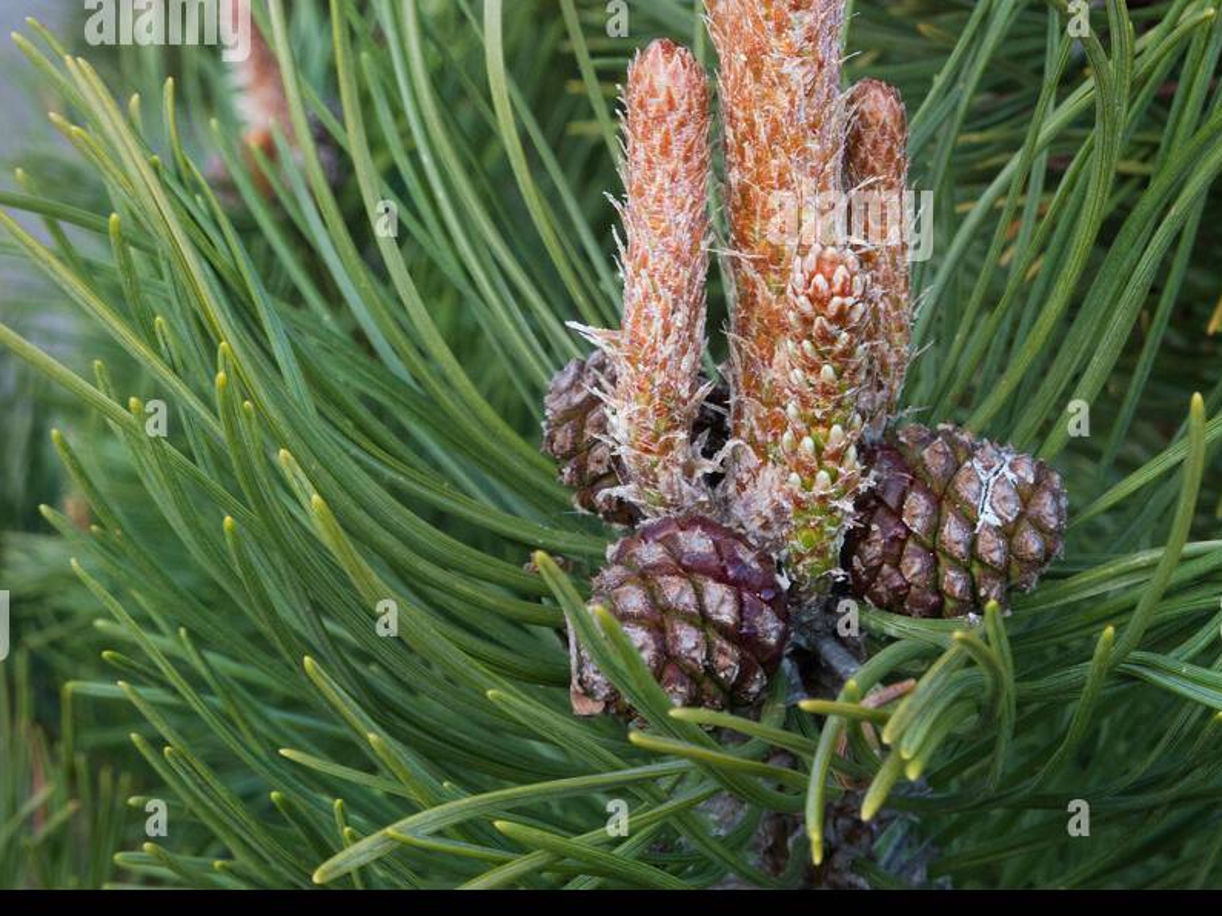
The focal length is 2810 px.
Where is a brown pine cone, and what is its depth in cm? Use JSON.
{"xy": [952, 523], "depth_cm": 38.9}
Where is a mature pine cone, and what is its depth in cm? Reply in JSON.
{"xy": [689, 615], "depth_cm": 37.6}
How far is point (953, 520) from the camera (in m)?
0.389
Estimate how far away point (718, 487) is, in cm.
40.5
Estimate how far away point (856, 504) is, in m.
0.395
